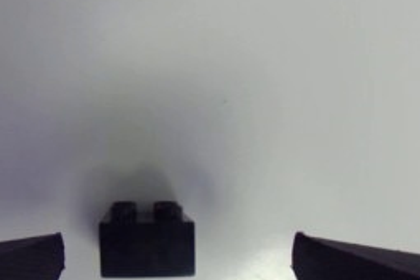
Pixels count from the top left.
- From this photo, how wide is the small black brick at x=145, y=241? Tell me briefly.
- Best guess: 0.031 m.
- How far back from the lens is the small black brick at x=145, y=241? Answer in a sentence.
- The depth is 0.120 m.
